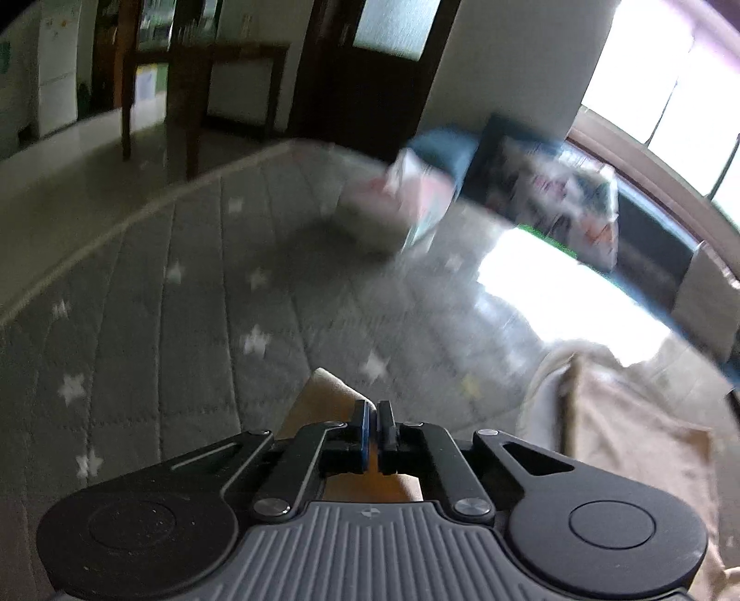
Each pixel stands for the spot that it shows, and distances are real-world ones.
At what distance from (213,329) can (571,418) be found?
0.306 metres

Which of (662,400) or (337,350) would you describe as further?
(662,400)

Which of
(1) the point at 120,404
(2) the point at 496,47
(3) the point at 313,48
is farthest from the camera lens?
(3) the point at 313,48

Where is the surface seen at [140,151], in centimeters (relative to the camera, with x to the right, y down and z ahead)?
(-165.7, -124.0, 181.2)

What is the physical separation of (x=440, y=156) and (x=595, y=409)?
1.044 metres

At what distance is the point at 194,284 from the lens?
0.857ft

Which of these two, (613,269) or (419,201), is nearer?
(419,201)

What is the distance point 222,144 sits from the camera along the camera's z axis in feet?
6.500

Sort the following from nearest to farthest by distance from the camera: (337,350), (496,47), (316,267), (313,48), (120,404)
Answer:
(120,404)
(337,350)
(316,267)
(496,47)
(313,48)

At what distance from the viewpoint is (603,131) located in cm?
167.1

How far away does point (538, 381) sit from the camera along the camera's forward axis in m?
0.287

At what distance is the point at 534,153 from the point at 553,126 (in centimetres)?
38.5

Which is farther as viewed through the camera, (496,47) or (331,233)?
(496,47)

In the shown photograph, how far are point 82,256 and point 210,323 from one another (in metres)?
0.177

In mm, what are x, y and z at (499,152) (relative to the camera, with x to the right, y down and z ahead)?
(587, -798, 1369)

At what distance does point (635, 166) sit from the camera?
168.8cm

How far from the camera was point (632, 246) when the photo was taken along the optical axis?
1.424 m

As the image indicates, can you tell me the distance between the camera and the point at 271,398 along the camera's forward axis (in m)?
0.214

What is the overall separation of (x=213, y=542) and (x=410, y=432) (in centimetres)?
7.3

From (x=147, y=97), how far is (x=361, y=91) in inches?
111.69

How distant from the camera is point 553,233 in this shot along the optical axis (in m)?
1.245

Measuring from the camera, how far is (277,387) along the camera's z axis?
0.221m

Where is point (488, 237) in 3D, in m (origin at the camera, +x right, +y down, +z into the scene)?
(0.159, -0.120, 0.445)
